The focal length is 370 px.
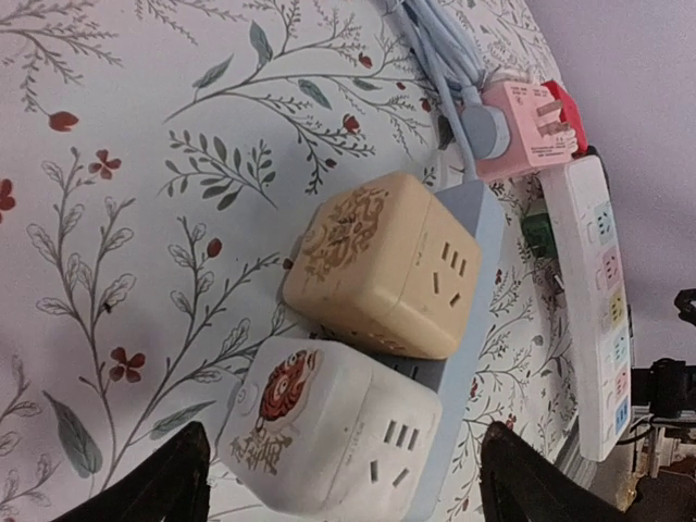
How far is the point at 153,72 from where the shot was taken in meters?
0.13

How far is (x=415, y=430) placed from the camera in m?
0.12

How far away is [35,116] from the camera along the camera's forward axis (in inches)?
3.99

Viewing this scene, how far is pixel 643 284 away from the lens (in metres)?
0.56

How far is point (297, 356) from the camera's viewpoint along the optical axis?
0.396ft

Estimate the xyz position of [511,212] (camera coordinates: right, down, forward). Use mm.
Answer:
(145, -37, 298)

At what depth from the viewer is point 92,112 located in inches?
4.58

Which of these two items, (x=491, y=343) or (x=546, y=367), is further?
(x=546, y=367)

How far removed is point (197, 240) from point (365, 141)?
111mm

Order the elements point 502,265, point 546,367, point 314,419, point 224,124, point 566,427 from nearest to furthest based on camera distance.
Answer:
point 314,419 < point 224,124 < point 502,265 < point 546,367 < point 566,427

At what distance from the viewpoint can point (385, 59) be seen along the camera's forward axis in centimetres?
22.4

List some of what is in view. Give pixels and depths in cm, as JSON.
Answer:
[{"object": "white cube plug", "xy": [326, 440], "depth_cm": 9.9}, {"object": "beige cube plug", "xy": [386, 266], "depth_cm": 11.8}]

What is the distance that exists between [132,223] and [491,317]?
0.775 ft

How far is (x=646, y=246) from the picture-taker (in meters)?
0.54

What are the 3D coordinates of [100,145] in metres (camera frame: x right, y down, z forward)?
(-0.094, -0.043, 0.118)

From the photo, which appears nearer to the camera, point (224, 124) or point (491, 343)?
point (224, 124)

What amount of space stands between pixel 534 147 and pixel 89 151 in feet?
0.80

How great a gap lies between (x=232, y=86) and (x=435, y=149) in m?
0.14
